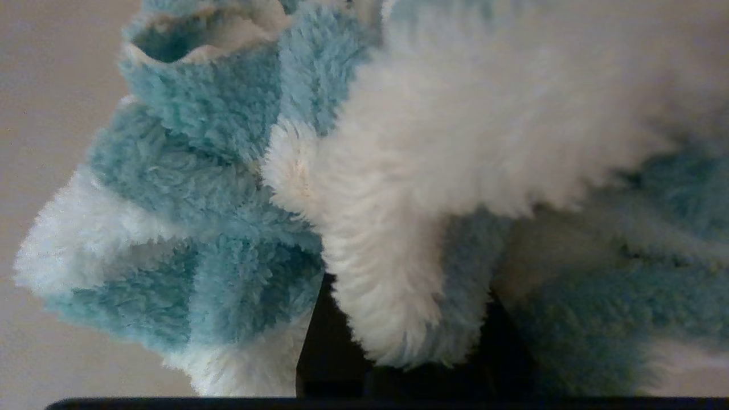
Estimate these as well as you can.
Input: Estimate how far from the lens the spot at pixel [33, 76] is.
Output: 6.0 in
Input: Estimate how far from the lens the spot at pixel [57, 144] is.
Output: 5.8 in
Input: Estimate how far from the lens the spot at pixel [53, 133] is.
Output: 5.8 in
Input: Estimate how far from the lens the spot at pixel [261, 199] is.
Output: 3.9 in
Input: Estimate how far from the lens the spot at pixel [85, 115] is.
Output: 5.9 in
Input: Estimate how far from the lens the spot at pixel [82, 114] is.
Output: 5.9 in
